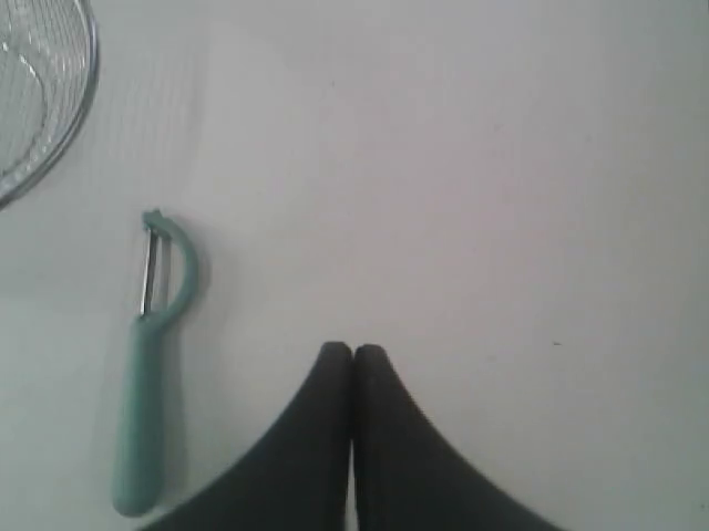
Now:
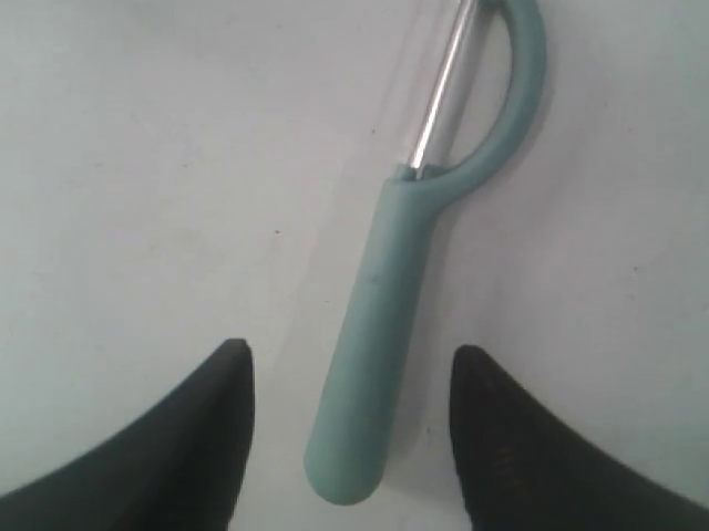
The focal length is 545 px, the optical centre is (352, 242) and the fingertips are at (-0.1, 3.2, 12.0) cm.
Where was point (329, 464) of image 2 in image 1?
[124, 488]
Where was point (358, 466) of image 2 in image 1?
[140, 484]
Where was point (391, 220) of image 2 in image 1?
[136, 342]
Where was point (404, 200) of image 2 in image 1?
[140, 329]
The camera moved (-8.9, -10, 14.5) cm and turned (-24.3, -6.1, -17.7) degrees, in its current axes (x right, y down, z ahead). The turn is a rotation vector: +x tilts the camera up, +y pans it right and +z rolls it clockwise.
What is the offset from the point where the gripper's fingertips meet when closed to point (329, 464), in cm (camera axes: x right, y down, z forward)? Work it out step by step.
Same point in image 1: (124, 488)
Lens distortion: small
Without the rotation = (124, 488) rotated by (24.3, 6.1, 17.7) degrees = (178, 178)
Disparity in y = 178 - 464 = -286 px
Pixels from centre = 178 - 242 = -64 px
Depth = (focal length * move down - pixels from centre * move ahead) / disparity = (545 * (-10) - (-64) * 14.5) / (-286) = (-5450 - (-928)) / (-286) = -4522 / (-286) = 15.8 cm
Right of the camera = (x - centre x) * depth / focal length = (329 - 352) * 15.8 / 545 = -0.7 cm
Down from the camera = (y - centre y) * depth / focal length = (464 - 242) * 15.8 / 545 = 6.4 cm
Offset = (right, down, depth) - fingertips = (-0.7, 6.4, 15.8) - (-0.1, 3.2, 12.0) = (-0.6, 3.2, 3.8) cm
Between the fingers? no
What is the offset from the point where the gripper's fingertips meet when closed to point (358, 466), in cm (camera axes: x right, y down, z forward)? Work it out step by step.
Same point in image 1: (140, 484)
Lens distortion: small
Without the rotation = (140, 484) rotated by (24.3, 6.1, 17.7) degrees = (192, 180)
Disparity in y = 180 - 466 = -286 px
Pixels from centre = 180 - 242 = -62 px
Depth = (focal length * move down - pixels from centre * move ahead) / disparity = (545 * (-10) - (-62) * 14.5) / (-286) = (-5450 - (-899)) / (-286) = -4551 / (-286) = 15.9 cm
Right of the camera = (x - centre x) * depth / focal length = (358 - 352) * 15.9 / 545 = 0.2 cm
Down from the camera = (y - centre y) * depth / focal length = (466 - 242) * 15.9 / 545 = 6.5 cm
Offset = (right, down, depth) - fingertips = (0.2, 6.5, 15.9) - (-0.1, 3.2, 12.0) = (0.3, 3.3, 3.9) cm
Between the fingers? no
